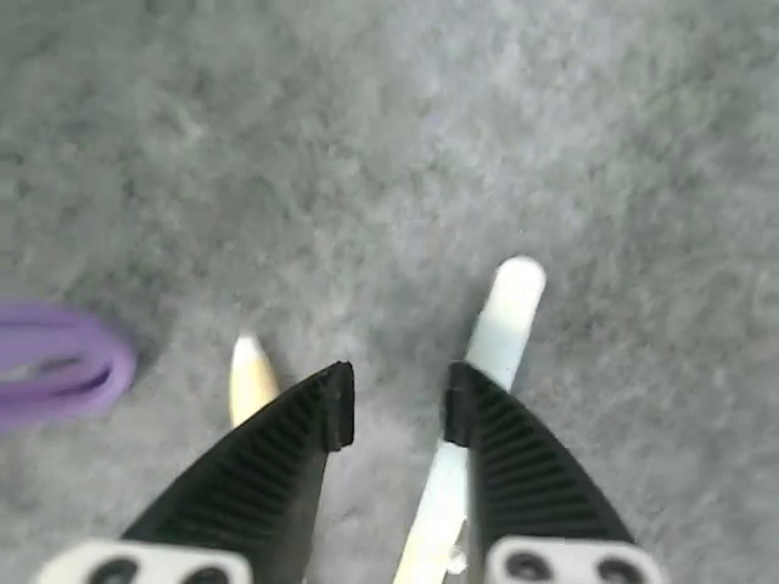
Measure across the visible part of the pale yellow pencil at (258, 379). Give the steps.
Real span ≈ 1.1 cm
Edges: (229, 381), (275, 378)
Span in the image = √((275 − 229)² + (381 − 378)²) = 46 px
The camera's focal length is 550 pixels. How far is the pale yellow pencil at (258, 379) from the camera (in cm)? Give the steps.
Distance = focal length × real span ÷ span in the image = 550 × 1.1 ÷ 46 = 13.2 cm
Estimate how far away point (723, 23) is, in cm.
12.7
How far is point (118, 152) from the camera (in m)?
0.12
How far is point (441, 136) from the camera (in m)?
0.13
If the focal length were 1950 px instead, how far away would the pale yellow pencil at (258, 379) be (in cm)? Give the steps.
Distance = focal length × real span ÷ span in the image = 1950 × 1.1 ÷ 46 = 46.6 cm
